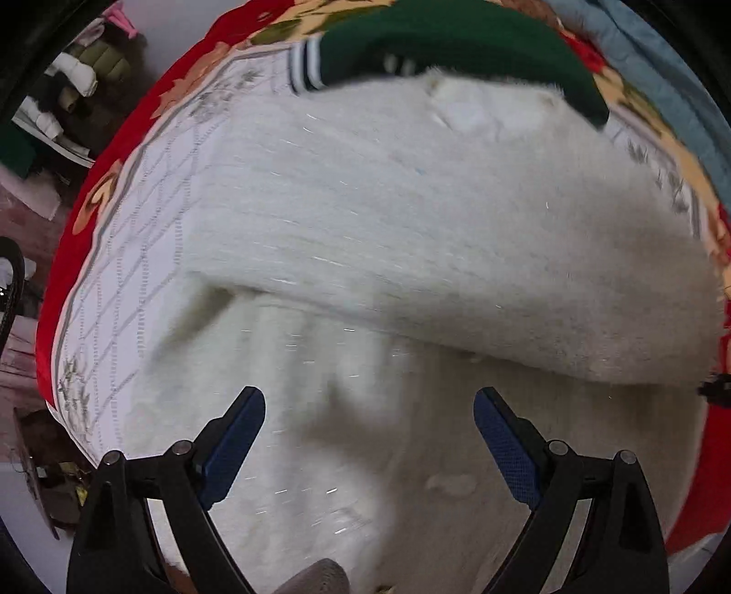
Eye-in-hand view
Please give distance of the spot at pixel (282, 452) from the spot at pixel (307, 358). Use inches. Answer in JSON.
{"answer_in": 2.8}

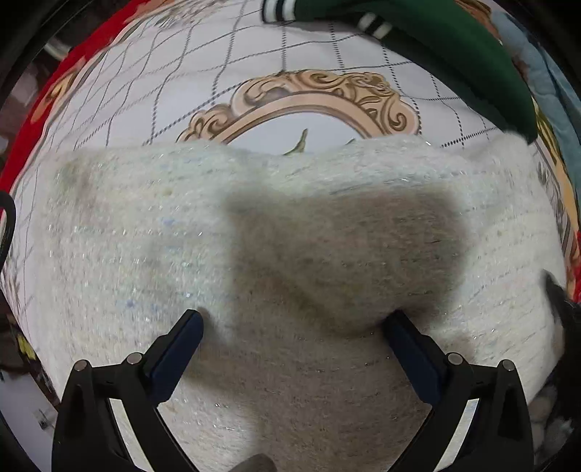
Please give distance of the spot at pixel (194, 118) from the spot at pixel (423, 371). Use inches. Answer in JSON.
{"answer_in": 8.1}

